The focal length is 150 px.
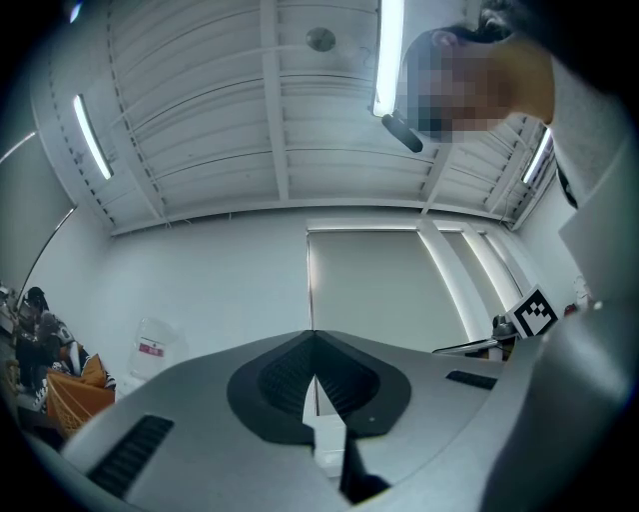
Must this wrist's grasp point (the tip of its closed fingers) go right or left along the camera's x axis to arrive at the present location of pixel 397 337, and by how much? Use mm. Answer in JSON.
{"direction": "right", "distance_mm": 673}

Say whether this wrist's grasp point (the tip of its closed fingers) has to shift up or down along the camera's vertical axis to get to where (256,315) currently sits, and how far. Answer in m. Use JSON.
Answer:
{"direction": "down", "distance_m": 0.390}

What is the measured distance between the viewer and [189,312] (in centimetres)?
101.6

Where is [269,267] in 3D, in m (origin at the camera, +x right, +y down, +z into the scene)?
(-0.438, 0.096, 1.328)

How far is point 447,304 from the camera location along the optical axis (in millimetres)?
1261

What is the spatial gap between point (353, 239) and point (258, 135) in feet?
5.181

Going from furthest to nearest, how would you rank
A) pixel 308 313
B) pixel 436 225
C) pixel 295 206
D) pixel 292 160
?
pixel 436 225 → pixel 295 206 → pixel 292 160 → pixel 308 313

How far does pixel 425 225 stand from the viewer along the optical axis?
1834 millimetres

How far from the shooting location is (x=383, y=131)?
1264 millimetres

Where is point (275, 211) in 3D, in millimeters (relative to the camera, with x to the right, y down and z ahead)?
(-553, -595, 1883)

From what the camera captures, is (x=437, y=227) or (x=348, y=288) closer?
(x=348, y=288)

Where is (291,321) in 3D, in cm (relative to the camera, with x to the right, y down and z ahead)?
(-19.0, 46.9, 103.1)

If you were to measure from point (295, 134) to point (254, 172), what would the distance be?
63.1 cm

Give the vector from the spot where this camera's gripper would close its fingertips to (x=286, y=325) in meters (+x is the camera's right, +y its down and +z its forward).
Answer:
(-0.232, 0.439, 0.901)

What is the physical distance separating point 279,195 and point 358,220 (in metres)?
1.038

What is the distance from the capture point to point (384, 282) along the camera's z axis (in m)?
1.436

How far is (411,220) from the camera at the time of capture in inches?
72.90

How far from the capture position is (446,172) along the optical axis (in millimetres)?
1567

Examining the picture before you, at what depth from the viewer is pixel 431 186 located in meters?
1.651

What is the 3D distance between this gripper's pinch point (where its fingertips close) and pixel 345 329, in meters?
1.194

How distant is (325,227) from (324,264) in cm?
54.5

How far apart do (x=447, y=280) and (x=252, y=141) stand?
2.664 m

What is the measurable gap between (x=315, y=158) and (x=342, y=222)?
0.820 metres

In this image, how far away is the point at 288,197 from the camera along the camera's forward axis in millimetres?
1647

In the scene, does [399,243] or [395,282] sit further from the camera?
[399,243]

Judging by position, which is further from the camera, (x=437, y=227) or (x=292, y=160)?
(x=437, y=227)

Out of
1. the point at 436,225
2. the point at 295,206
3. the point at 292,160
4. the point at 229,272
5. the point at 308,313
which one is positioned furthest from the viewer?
the point at 436,225
